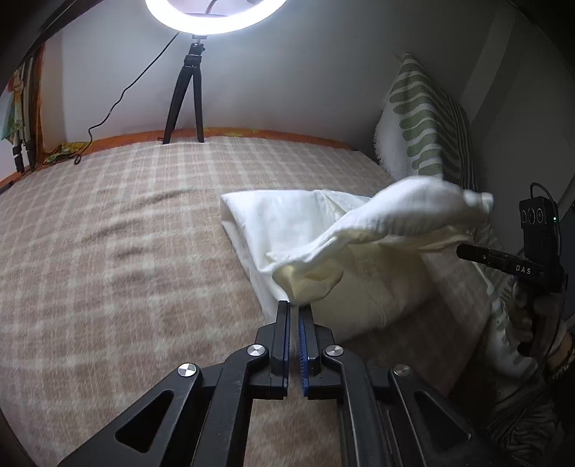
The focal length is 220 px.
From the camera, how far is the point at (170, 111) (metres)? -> Maybe 0.309 m.
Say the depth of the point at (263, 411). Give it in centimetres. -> Looks like 13.6 cm.
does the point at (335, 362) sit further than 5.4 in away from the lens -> No.
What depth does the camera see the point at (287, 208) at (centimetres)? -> Depth: 22.2 cm.
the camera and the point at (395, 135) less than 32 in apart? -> Yes.
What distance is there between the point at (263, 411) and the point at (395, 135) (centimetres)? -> The distance is about 69.5 cm.
